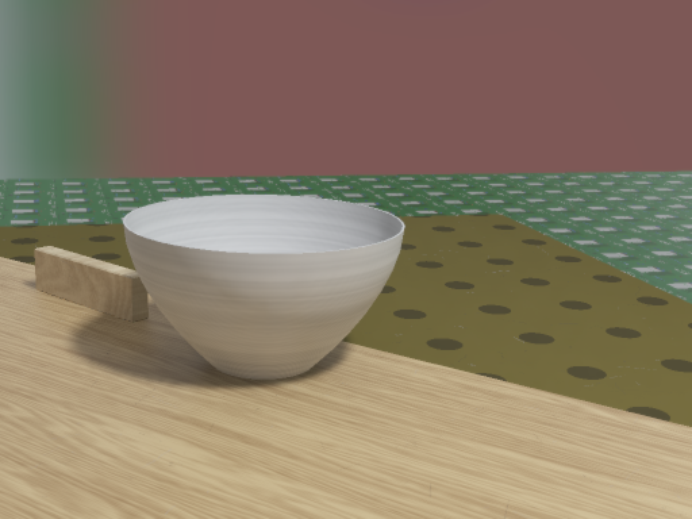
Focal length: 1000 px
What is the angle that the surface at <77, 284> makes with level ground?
about 90°
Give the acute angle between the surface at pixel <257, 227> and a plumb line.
about 18°
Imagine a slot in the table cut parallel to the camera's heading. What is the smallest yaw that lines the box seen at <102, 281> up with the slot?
about 51°
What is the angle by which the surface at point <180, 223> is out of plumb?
about 16°
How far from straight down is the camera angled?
about 76°
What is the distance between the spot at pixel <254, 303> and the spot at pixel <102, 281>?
about 16.5 centimetres
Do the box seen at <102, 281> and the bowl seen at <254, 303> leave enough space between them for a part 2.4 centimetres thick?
yes
